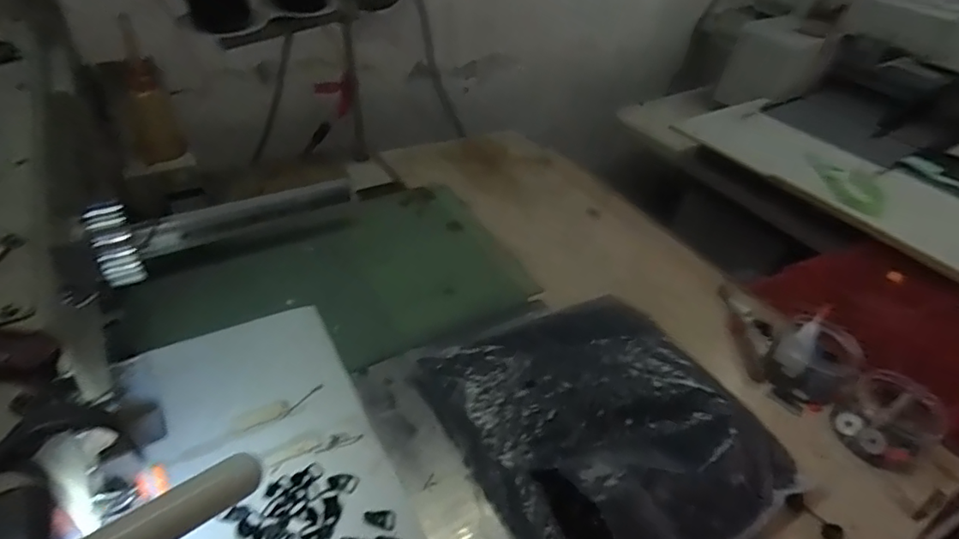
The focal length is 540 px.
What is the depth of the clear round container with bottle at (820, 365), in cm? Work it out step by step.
Edges: (776, 398), (852, 335)
True span ≈ 11.5 cm
Span in the image = √((852 − 776)² + (398 − 335)²) = 99 px
Distance = focal length × true span ÷ span in the image = 540 × 11.5 ÷ 99 = 62.7 cm
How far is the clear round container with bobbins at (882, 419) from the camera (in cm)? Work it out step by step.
Edges: (858, 376), (932, 447)
True span ≈ 11.0 cm
Span in the image = √((932 − 858)² + (447 − 376)²) = 103 px
Distance = focal length × true span ÷ span in the image = 540 × 11.0 ÷ 103 = 57.7 cm
